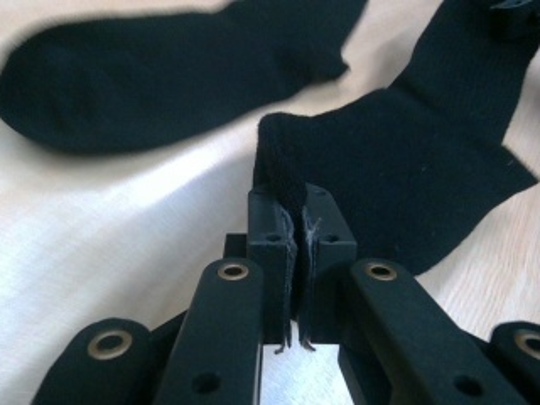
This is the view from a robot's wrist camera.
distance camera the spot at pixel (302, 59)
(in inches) ~8.5 inches
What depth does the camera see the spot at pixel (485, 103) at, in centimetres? ~21.3 centimetres
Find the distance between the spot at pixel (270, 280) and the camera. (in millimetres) ~81 millimetres
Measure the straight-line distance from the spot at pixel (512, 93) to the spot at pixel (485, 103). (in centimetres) ~2.1 centimetres
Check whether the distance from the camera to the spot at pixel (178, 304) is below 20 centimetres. yes
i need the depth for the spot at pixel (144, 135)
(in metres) ~0.153 metres
